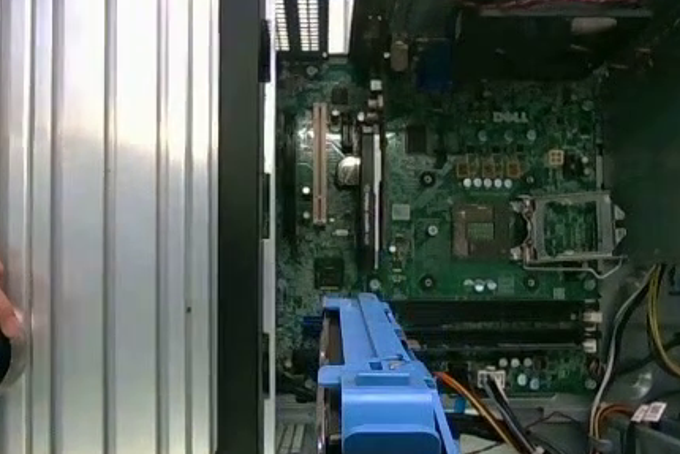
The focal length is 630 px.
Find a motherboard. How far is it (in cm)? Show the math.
Location: (456, 203)
Edge pixels: (437, 369), (449, 90)
Span in the image = sqrt((449 - 437)^2 + (369 - 90)^2) = 279 px
True span ≈ 20.2 cm
Distance from the camera = focal length * true span / span in the image = 630 * 20.2 / 279 = 45.6 cm
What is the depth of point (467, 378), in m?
0.429
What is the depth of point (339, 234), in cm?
45.3
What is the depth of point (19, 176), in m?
0.472
